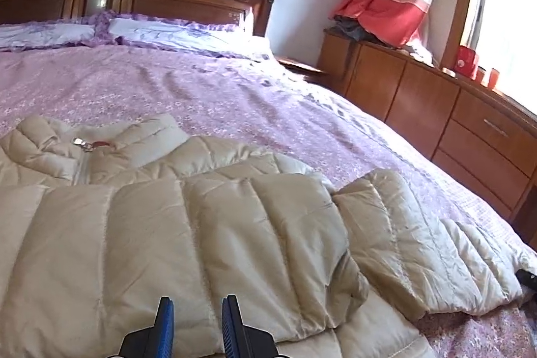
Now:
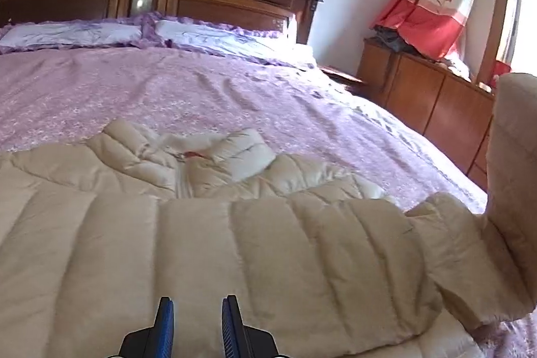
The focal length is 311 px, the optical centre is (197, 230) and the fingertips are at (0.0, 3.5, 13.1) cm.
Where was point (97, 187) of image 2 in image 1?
out of view
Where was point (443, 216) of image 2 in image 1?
[381, 193]
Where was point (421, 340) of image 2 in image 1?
[339, 334]
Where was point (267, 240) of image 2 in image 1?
[139, 223]
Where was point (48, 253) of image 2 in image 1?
out of view
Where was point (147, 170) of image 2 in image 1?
[46, 161]
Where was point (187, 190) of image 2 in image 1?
[84, 178]
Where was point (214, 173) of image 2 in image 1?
[113, 160]
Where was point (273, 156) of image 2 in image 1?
[183, 140]
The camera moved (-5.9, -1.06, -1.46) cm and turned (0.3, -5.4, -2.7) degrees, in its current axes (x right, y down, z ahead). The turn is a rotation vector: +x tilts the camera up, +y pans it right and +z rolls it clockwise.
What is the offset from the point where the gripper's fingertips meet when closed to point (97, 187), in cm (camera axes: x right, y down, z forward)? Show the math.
In image 1: out of view, so can't triangulate
Depth by eye ≈ 23.8 cm
Right of the camera ≈ -7.9 cm
Down from the camera ≈ -3.4 cm
Offset = (right, down, depth) - fingertips = (-7.9, -3.4, 23.8) - (0.0, 3.5, 13.1) = (-7.9, -6.9, 10.7) cm
Would closing now pinch that exact spot? no
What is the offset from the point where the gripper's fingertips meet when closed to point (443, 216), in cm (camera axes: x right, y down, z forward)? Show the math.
In image 1: (381, 193)
Lens distortion: too large to triangulate
Depth by eye ≈ 22.9 cm
Right of the camera ≈ 23.7 cm
Down from the camera ≈ -1.3 cm
Offset = (right, down, depth) - fingertips = (23.7, -1.3, 22.9) - (0.0, 3.5, 13.1) = (23.7, -4.8, 9.8) cm
Would closing now pinch that exact spot? no
